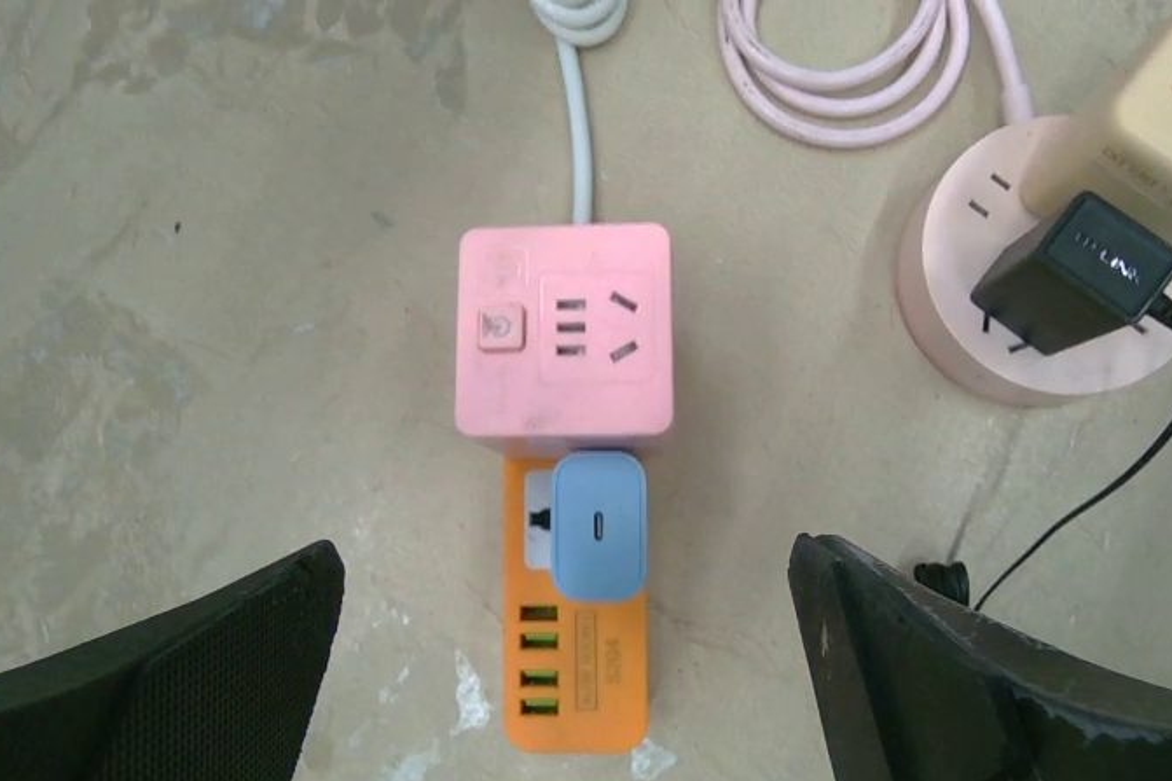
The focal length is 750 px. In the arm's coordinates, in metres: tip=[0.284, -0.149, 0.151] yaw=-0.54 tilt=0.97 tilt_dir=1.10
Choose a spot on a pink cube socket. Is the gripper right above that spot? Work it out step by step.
Pink cube socket: at (563, 385)
Where the gripper would land: (611, 539)
Offset right in the picture ≈ -0.012 m
Offset up in the picture ≈ 0.041 m
Picture right, in the arm's axes = (cos(yaw), sin(yaw)) = (cos(-0.54), sin(-0.54)) = (0.858, -0.514)
Picture up, in the arm's axes = (-sin(yaw), cos(yaw)) = (0.514, 0.858)
Move = offset right × picture right + offset up × picture up = -0.012 × (0.858, -0.514) + 0.041 × (0.514, 0.858) = (0.011, 0.041) m
Target = tip + move = (0.284, -0.149) + (0.011, 0.041) = (0.295, -0.108) m
Distance to move = √(0.011² + 0.041²) = 0.042 m
Lined up (within 0.02 m)? 0.042 ≥ 0.02, so no
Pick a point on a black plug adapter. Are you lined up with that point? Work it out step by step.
Black plug adapter: at (1078, 278)
Where the gripper would land: (611, 539)
Offset right in the picture ≈ 0.133 m
Offset up in the picture ≈ 0.072 m
Picture right, in the arm's axes = (cos(yaw), sin(yaw)) = (cos(-0.54), sin(-0.54)) = (0.858, -0.514)
Picture up, in the arm's axes = (-sin(yaw), cos(yaw)) = (0.514, 0.858)
Move = offset right × picture right + offset up × picture up = 0.133 × (0.858, -0.514) + 0.072 × (0.514, 0.858) = (0.151, -0.007) m
Target = tip + move = (0.284, -0.149) + (0.151, -0.007) = (0.435, -0.156) m
Distance to move = √(0.151² + (-0.007)²) = 0.151 m
Lined up (within 0.02 m)? 0.151 ≥ 0.02, so no
